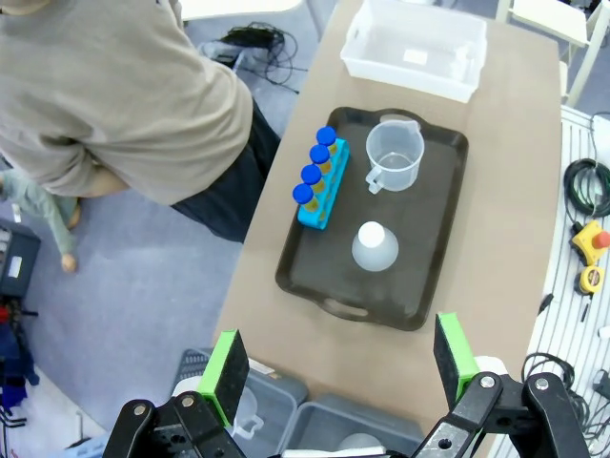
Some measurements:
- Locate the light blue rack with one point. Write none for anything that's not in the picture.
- (323, 186)
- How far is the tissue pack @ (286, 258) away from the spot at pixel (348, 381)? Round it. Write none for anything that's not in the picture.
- none
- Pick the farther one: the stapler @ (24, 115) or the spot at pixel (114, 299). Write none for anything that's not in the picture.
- none
